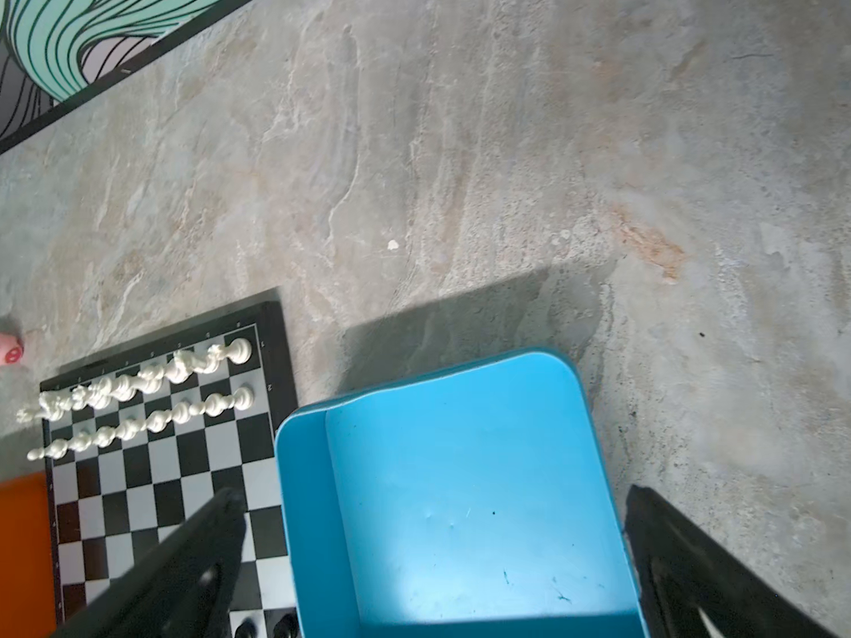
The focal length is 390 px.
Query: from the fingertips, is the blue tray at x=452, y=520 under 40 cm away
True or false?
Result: true
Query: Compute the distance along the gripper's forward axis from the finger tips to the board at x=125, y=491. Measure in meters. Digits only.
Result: 0.164
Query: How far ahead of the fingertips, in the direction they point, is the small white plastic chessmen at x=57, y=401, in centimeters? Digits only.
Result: 21.6
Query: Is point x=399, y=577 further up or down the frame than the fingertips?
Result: down
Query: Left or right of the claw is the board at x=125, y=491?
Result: left
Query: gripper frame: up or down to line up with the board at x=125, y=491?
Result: down
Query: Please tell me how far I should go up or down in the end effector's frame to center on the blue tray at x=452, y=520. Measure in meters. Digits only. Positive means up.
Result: -0.155
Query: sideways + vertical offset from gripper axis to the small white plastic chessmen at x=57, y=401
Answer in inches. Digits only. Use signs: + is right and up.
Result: -13.5, -6.2
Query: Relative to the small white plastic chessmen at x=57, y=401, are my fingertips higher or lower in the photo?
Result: lower
